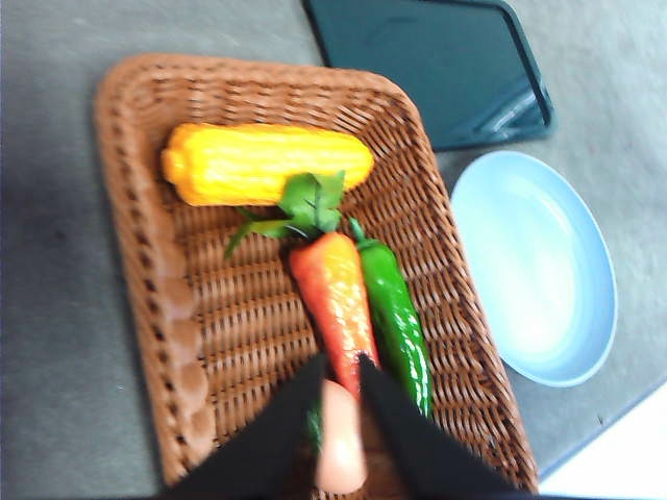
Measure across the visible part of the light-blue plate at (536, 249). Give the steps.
Actual span: about 20.8 cm
Edges: (502, 151), (580, 383)
Apparent span = sqrt((580 - 502)^2 + (383 - 151)^2) = 245 px
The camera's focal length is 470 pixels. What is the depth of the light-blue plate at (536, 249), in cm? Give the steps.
Distance from the camera = focal length * actual span / apparent span = 470 * 20.8 / 245 = 39.9 cm
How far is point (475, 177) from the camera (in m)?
0.421
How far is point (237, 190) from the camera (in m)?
0.254
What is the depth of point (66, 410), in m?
0.231
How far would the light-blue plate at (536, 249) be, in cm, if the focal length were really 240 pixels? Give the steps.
Distance from the camera = focal length * actual span / apparent span = 240 * 20.8 / 245 = 20.4 cm
